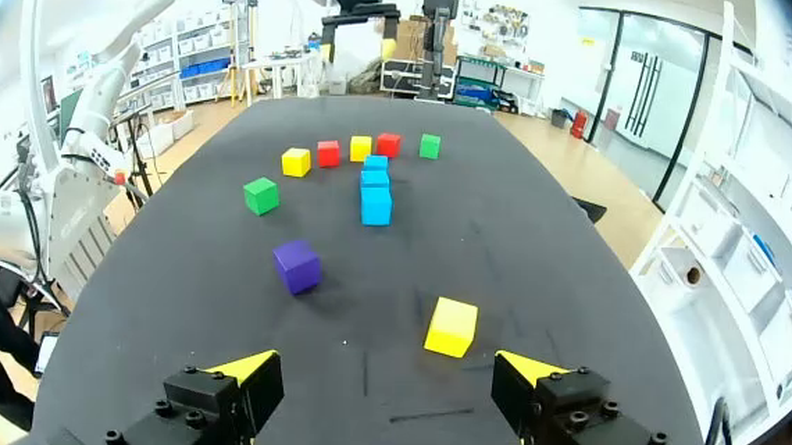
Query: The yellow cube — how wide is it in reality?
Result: Roughly 3.2cm.
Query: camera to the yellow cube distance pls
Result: Roughly 19.5cm.
